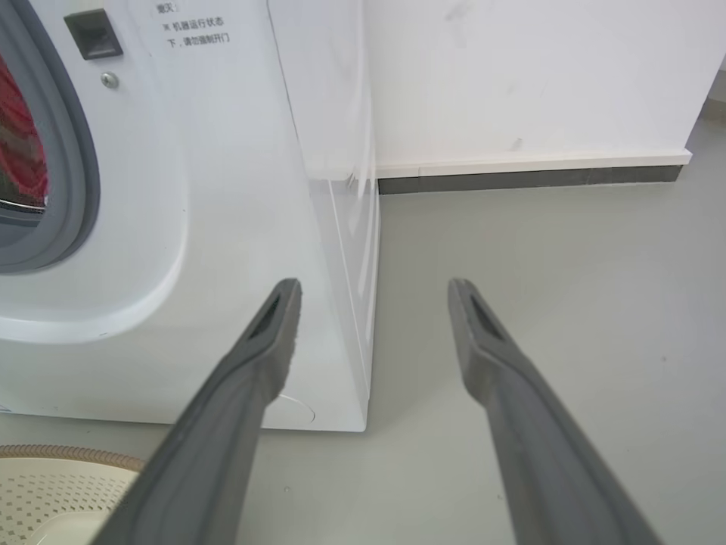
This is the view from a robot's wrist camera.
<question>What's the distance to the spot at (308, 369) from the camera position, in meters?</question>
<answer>0.370 m or so.</answer>
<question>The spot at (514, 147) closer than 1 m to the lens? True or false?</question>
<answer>True</answer>
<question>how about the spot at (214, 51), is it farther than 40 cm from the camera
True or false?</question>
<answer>False</answer>
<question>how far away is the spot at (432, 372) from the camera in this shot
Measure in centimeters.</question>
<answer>Estimated at 55.9 cm.</answer>
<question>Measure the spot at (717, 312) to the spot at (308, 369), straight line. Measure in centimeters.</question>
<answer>I'd say 65.4 cm.</answer>
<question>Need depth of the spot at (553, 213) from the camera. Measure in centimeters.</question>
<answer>Close to 78.6 cm.</answer>
